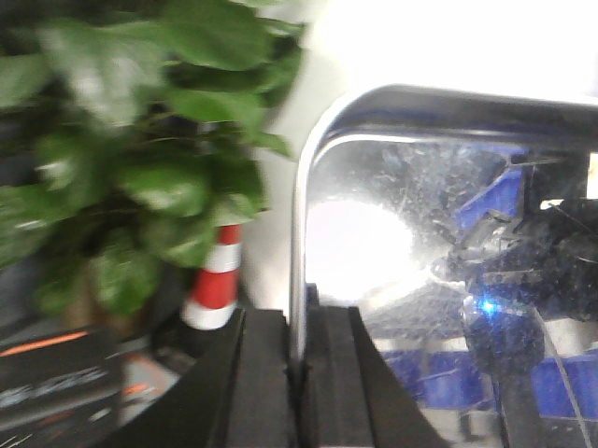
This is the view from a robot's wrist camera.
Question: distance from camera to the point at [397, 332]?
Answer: 7.8 in

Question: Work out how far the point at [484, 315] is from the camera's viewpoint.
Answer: 7.9 in

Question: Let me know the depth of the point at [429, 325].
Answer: 7.9 in

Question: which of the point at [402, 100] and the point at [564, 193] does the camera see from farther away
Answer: The point at [564, 193]

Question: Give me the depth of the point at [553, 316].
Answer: 8.3 in

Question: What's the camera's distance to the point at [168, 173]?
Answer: 35.5 in

